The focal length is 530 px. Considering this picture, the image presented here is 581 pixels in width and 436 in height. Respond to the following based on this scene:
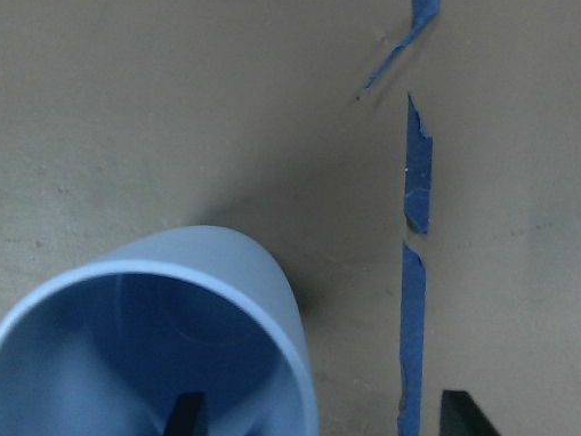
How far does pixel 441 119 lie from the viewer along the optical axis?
20.4cm

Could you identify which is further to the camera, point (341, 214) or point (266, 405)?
point (341, 214)

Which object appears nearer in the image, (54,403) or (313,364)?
(54,403)

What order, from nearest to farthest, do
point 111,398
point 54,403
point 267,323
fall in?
point 267,323 → point 54,403 → point 111,398

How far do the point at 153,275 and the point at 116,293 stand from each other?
23mm

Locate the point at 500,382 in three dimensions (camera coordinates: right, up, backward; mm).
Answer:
(88, -69, -222)

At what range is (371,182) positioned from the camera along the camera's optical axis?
209 mm

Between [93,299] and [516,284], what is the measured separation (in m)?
0.162

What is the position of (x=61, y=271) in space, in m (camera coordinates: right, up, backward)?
(-0.096, -0.022, -0.221)

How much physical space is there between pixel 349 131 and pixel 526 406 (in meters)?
0.138

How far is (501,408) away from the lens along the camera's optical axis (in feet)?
0.734

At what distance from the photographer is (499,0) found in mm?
196

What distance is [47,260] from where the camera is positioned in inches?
8.68

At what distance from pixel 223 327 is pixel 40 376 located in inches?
3.54

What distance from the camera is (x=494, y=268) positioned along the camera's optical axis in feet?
0.700

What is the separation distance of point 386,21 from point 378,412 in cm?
16.0

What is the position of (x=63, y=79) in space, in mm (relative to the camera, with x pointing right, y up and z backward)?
(-89, 55, -207)

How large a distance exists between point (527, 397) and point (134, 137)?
0.196 meters

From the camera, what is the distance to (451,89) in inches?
7.95

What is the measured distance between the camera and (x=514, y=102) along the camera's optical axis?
0.202m

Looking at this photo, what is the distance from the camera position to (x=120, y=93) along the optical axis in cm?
20.7

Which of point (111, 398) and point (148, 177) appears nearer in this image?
point (111, 398)

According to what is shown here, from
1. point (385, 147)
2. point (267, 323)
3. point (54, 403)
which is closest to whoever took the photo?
point (267, 323)
